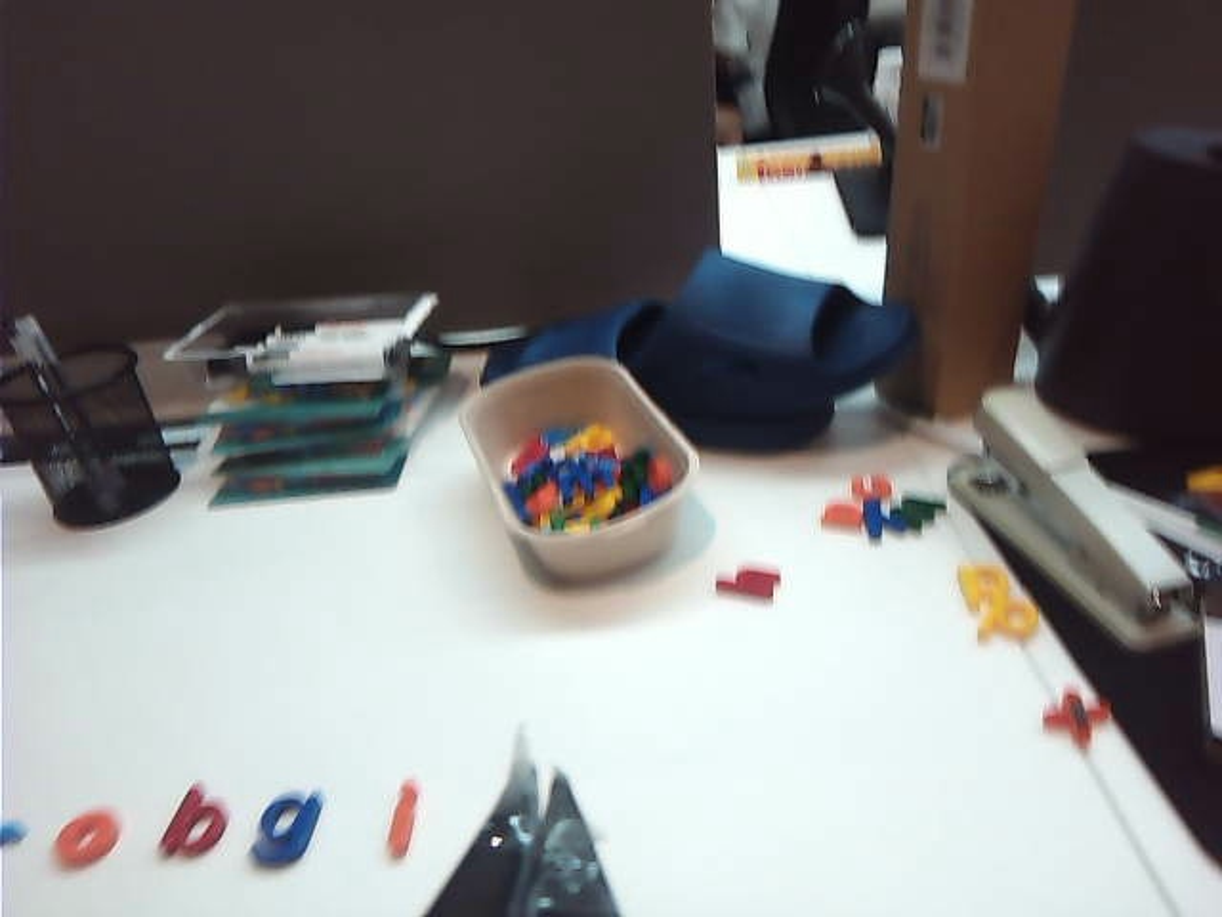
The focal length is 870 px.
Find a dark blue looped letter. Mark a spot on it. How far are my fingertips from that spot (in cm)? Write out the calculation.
Where the fingertips would meet: pixel (540, 794), depth ~ 9.6 cm
Dark blue looped letter: pixel (281, 845), depth ~ 35.2 cm
Ahead = object depth - fingertip depth = 35.2 - 9.6 = 25.6 cm
Right of the fingertips ~ -12.8 cm
Down from the fingertips ~ 12.0 cm
Total distance = sqrt(ahead**2 + right**2 + down**2) = sqrt(25.6**2 + (-12.8)**2 + 12.0**2) = 31.0 cm
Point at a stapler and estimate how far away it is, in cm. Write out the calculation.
Location: (1033, 488)
Opposite edges: (976, 425), (1188, 637)
Size in pixels = sqrt((1188 - 976)**2 + (637 - 425)**2) = 300 px
Actual size ~ 15.0 cm
Distance = focal length * actual size / size in pixels = 870 * 15.0 / 300 = 43.5 cm
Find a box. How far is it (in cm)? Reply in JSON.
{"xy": [982, 58], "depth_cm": 47.6}
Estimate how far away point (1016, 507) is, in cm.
48.3
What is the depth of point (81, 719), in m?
0.432
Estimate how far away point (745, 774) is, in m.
0.364
